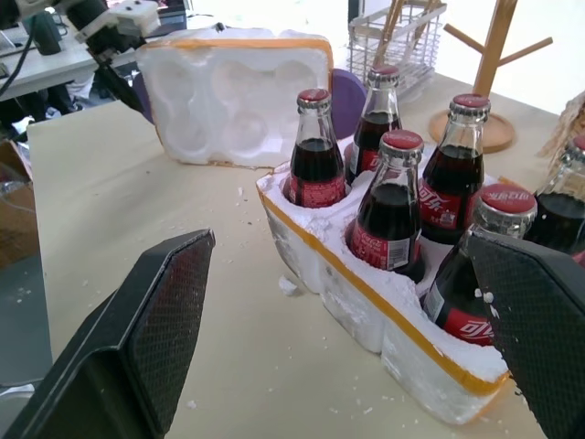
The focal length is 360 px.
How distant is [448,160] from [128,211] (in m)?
0.417

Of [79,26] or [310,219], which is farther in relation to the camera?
[79,26]

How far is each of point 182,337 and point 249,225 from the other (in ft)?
1.280

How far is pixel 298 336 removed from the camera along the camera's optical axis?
1.106ft

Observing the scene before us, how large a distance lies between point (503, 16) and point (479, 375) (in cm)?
49.9

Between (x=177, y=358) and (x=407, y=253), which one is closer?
(x=177, y=358)

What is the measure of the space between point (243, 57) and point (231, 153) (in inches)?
5.52

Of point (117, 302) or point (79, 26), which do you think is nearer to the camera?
point (117, 302)

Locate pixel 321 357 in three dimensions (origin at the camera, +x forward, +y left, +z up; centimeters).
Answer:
(31.9, -2.9, -12.2)

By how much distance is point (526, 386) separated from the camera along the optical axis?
74mm

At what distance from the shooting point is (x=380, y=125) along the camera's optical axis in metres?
0.331

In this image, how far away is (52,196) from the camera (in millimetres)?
545

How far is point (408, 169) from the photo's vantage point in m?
0.228

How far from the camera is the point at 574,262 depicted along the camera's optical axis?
0.233 ft

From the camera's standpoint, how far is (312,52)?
415 mm

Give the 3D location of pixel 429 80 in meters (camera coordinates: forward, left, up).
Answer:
(0.715, -0.282, 0.279)

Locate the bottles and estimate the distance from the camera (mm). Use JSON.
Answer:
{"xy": [394, 205], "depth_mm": 238}

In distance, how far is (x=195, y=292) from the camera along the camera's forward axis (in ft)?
0.278
